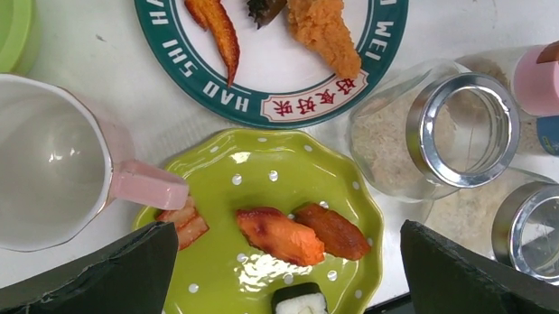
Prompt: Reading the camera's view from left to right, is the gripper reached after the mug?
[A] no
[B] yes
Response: B

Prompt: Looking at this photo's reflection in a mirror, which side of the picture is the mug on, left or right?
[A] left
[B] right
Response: B

